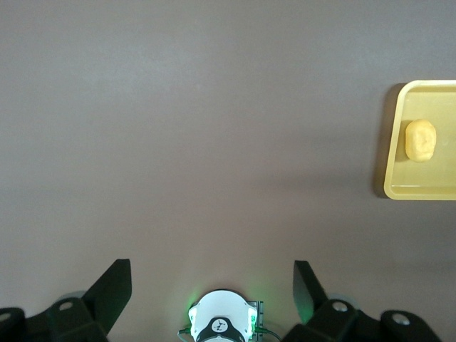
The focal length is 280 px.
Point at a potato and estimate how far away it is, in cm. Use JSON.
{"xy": [420, 139], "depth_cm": 57.9}
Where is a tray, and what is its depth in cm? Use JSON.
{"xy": [421, 189], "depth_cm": 63.8}
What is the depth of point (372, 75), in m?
0.58
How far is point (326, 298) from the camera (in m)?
0.12
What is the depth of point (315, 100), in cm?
60.0
